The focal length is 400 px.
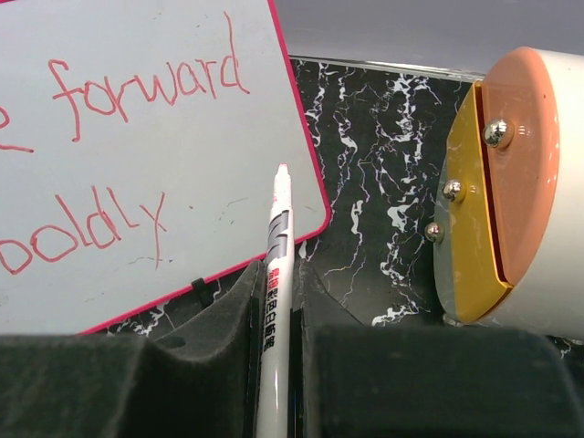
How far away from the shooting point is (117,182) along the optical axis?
0.38 meters

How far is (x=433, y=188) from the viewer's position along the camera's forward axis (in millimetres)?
525

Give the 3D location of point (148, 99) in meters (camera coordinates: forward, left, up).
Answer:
(0.365, 0.131, 0.109)

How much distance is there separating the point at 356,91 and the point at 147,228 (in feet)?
1.33

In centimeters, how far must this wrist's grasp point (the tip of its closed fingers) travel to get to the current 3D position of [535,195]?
19.1

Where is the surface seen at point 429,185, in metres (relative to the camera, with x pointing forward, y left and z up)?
(0.528, -0.185, 0.045)

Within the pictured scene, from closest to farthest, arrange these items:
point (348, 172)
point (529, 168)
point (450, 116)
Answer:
point (529, 168) → point (348, 172) → point (450, 116)

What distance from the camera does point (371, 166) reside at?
21.61 inches

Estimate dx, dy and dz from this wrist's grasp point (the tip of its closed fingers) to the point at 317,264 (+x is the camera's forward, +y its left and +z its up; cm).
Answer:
(32.0, -3.4, -3.4)

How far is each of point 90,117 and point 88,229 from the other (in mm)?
104

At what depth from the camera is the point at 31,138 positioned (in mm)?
342

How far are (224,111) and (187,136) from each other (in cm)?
4.4

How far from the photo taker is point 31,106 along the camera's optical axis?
13.24 inches

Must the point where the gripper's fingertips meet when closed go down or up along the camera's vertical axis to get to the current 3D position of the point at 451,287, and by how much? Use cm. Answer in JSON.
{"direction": "down", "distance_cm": 4.5}

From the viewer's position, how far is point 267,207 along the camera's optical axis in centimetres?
43.3

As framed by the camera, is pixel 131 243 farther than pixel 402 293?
No

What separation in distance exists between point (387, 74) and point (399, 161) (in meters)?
0.19

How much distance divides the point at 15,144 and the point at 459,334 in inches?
15.82

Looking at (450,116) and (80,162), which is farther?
(450,116)

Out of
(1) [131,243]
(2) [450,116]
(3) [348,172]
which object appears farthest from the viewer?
(2) [450,116]

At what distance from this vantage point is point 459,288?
0.34 metres

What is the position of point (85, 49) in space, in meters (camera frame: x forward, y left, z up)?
(0.338, 0.175, 0.143)

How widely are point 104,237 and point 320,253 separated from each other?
0.24m

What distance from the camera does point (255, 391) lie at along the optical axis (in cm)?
10.0

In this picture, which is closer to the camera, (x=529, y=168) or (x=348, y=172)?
(x=529, y=168)

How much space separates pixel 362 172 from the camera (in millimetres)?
544

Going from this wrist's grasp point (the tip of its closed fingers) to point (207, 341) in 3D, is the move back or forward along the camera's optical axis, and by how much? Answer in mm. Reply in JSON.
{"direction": "back", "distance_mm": 74}
